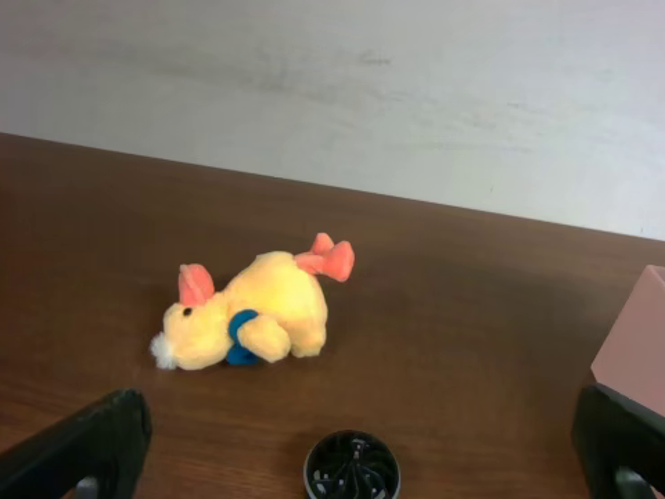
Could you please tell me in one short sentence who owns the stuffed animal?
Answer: I'm sorry, but I can't tell from the photo who owns it.
Distance of the spot at pixel <110, 183> from the lens? Reply in plain English.
Answer: The distance from the camera to the spot at pixel <110, 183> is 0.555 meters.
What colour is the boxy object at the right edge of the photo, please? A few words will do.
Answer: Light pink
Tell me the distance between the camera and the spot at pixel <248, 190>. Reply in plain English.
Answer: Judging by eye, the spot at pixel <248, 190> is 0.579 meters from the camera.
Out of the black round disc at pixel <352, 469> and the yellow plush animal at pixel <252, 318>, which one is the farther away? Reply in plain English.
Answer: As for the black round disc at pixel <352, 469> and the yellow plush animal at pixel <252, 318>, the farther away is the yellow plush animal.
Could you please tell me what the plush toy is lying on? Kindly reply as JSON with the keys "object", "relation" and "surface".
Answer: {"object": "plush toy", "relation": "on", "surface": "brown wooden surface"}
How far back from the lens is the spot at pixel <431, 204>? Reply in plain English.
Answer: The spot at pixel <431, 204> is at a depth of 0.604 meters.
